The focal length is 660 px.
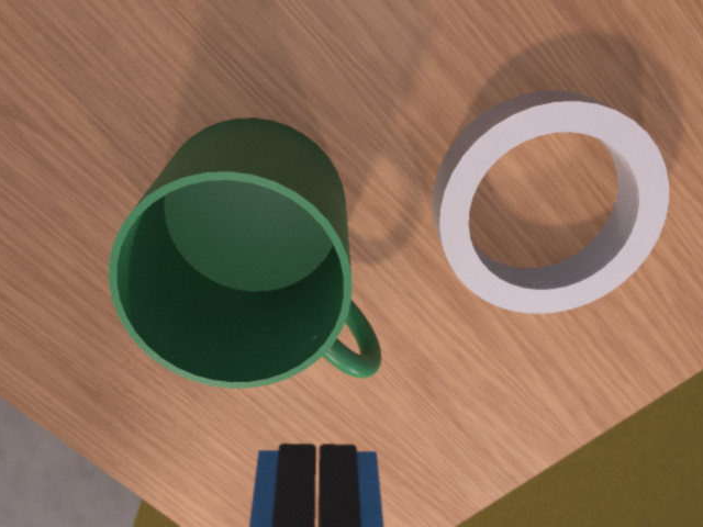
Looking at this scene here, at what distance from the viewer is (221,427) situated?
1.234 ft

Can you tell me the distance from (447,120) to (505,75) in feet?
0.104

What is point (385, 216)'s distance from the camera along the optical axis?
1.064 ft

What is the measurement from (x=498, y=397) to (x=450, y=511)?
88 mm

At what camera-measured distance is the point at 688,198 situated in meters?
0.326

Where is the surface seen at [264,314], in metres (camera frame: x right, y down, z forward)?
(-0.042, 0.024, 0.312)

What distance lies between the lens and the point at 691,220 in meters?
0.331

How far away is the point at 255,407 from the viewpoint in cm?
37.1

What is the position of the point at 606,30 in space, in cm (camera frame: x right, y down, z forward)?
(11.1, -10.1, 29.1)

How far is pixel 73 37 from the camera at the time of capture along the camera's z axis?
0.929 ft

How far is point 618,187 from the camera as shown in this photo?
32.0 centimetres

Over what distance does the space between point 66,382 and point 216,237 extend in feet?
0.418

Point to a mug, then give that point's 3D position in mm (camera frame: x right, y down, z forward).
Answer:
(242, 261), at (-55, -1, 327)

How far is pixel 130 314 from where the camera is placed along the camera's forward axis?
0.252 meters

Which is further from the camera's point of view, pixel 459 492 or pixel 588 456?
pixel 588 456

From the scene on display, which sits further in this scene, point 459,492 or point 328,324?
point 459,492

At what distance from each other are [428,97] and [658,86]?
0.337ft

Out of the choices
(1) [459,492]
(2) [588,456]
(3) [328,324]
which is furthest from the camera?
(2) [588,456]
